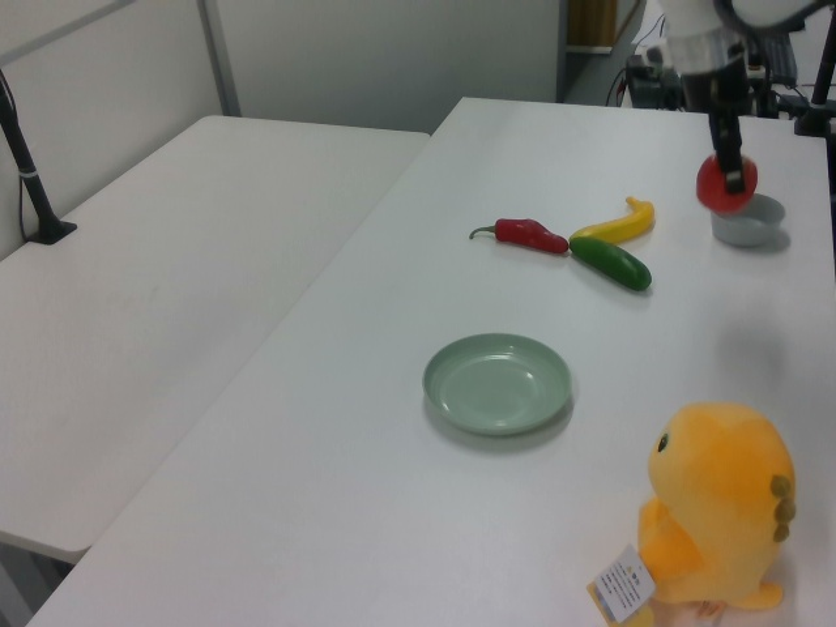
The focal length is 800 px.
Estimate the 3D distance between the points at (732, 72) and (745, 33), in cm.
11.6
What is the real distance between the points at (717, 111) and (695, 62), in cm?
7.2
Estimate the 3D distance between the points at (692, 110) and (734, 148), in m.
0.075
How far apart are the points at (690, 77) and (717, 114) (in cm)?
5.8
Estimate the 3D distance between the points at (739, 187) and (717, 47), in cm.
18.7
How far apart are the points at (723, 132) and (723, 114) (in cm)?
2.4
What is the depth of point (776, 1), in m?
0.799
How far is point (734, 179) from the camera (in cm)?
102.7
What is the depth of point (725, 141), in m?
0.976
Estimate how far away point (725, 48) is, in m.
0.938
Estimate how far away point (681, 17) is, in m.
0.931
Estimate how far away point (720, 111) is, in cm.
98.5
